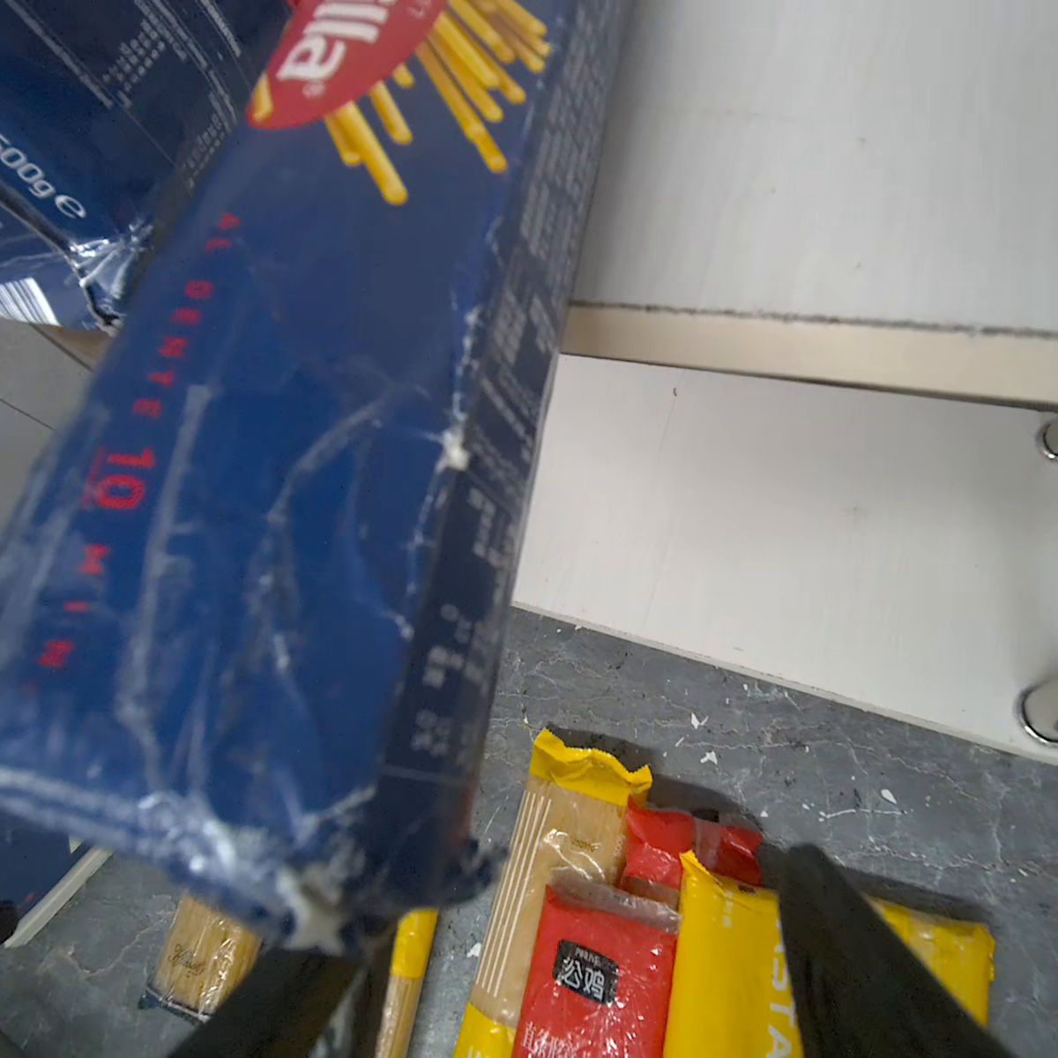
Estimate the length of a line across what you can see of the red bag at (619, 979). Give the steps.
Real size ≈ 8.3 cm
Edges: (531, 966), (670, 987)
Apparent size = √((670 − 531)² + (987 − 966)²) = 141 px
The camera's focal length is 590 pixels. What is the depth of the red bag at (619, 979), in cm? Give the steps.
Distance from the camera = focal length × real size / apparent size = 590 × 8.3 / 141 = 34.7 cm
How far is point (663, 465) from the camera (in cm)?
43.0
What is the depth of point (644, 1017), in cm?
31.9
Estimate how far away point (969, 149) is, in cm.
11.2
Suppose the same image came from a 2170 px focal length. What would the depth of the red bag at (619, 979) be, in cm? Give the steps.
Distance from the camera = focal length × real size / apparent size = 2170 × 8.3 / 141 = 127.7 cm
